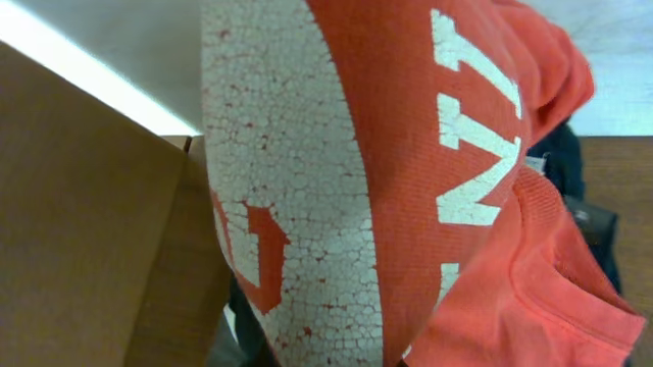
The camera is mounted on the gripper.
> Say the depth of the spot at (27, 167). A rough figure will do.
29 cm.
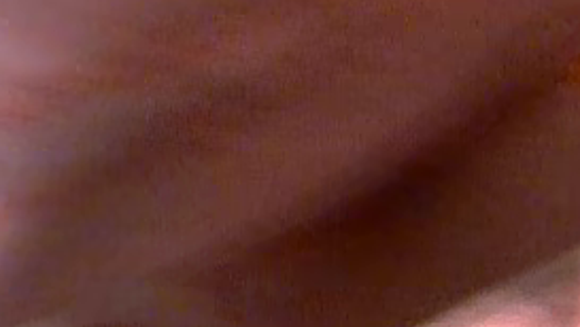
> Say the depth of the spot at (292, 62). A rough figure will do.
8 cm.
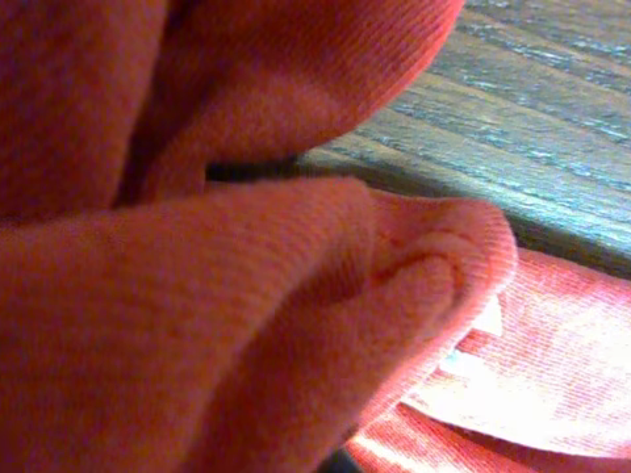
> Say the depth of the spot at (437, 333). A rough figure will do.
8 cm.
